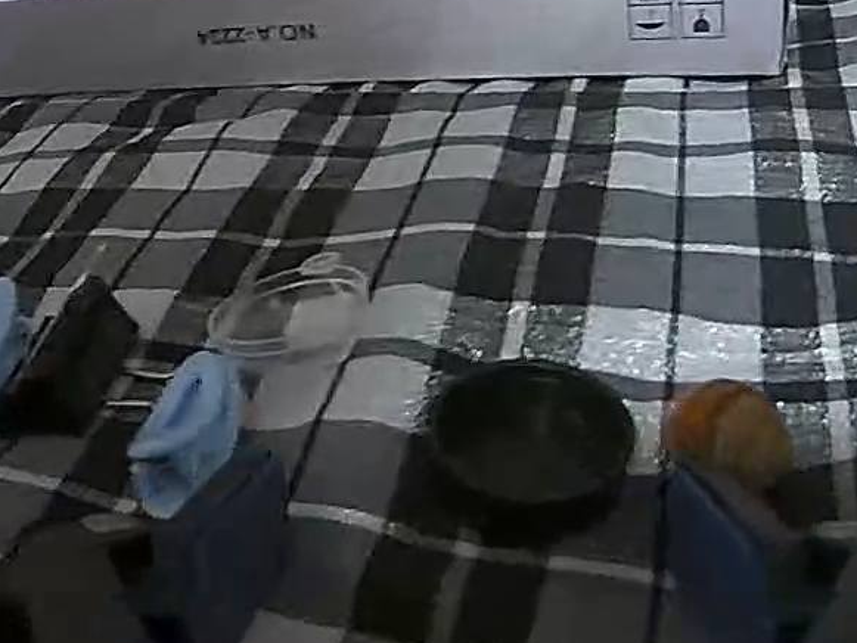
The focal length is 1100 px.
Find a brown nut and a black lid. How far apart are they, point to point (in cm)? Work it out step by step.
Brown nut: pixel (730, 429), depth ~ 16.8 cm
Black lid: pixel (531, 444), depth ~ 17.6 cm
Offset in the image plane ~ 3.1 cm
Depth offset = 17.6 - 16.8 = 0.8 cm
Total distance = sqrt(offset in the image plane**2 + depth offset**2) = sqrt(3.1**2 + 0.8**2) = 3.2 cm
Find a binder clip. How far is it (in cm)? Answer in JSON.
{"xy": [81, 363], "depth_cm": 20.0}
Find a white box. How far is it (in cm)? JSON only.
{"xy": [347, 31], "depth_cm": 31.0}
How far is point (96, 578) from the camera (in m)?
0.081
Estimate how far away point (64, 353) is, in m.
0.197
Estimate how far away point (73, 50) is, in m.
0.326
